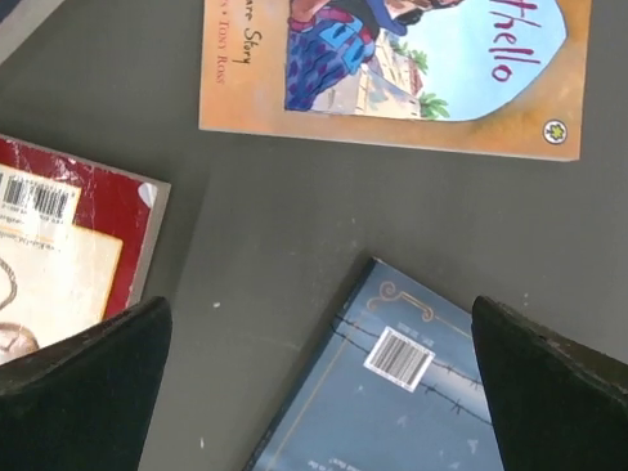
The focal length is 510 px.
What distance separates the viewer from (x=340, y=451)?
0.825ft

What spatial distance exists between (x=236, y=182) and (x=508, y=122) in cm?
14.4

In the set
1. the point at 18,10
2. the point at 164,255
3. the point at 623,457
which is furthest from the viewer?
the point at 164,255

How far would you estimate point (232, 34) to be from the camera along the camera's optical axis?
231 mm

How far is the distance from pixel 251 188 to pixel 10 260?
10.7 centimetres

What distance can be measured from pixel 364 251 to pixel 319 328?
4.6 centimetres

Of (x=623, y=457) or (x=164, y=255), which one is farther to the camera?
(x=164, y=255)

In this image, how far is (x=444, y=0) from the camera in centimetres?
24.7

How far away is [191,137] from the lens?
240mm

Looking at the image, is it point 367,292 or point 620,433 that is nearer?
point 620,433

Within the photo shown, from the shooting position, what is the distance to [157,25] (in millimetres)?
232

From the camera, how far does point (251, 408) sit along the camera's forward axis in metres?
0.259

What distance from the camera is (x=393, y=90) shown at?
247 millimetres

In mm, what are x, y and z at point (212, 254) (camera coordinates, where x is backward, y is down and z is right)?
(-247, 9, -49)

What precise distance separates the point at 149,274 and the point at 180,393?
61 mm

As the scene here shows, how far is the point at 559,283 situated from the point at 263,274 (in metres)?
0.167

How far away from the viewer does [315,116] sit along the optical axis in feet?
0.792

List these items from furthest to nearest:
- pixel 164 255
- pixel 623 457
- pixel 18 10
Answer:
pixel 164 255, pixel 18 10, pixel 623 457

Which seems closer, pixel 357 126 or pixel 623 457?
pixel 623 457

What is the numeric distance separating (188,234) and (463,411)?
0.544 feet

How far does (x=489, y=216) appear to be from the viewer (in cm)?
26.9

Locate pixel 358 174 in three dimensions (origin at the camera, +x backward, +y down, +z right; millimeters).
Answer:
(-254, -31, 23)

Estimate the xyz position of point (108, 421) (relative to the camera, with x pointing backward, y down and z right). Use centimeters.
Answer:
(-10.8, 4.0, -4.4)
